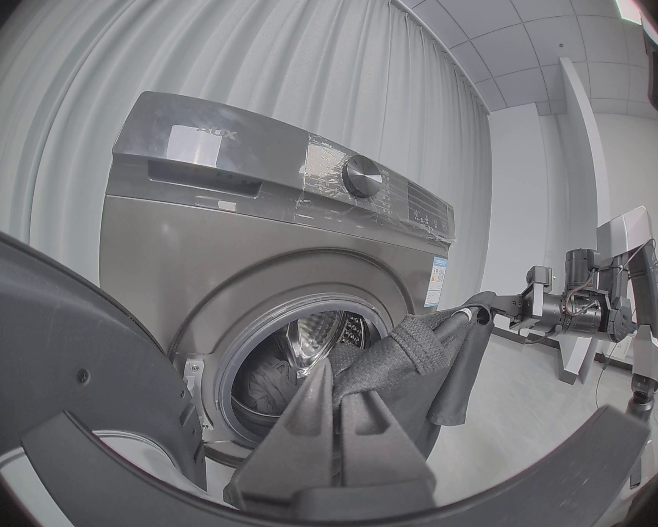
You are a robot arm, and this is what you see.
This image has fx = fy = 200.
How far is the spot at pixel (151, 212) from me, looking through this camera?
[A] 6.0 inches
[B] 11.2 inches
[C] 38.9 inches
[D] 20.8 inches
A
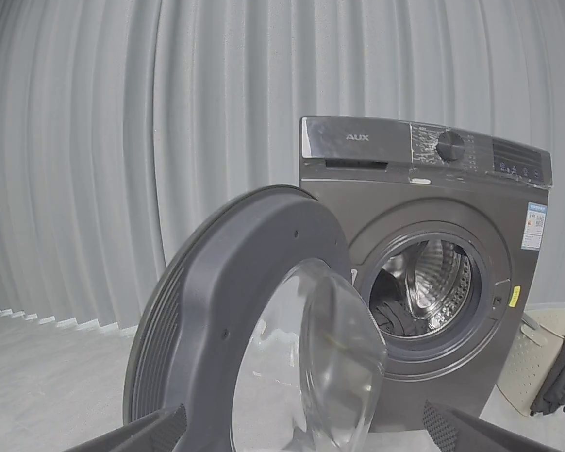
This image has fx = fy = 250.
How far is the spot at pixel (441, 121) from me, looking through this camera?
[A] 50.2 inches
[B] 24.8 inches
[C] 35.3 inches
C
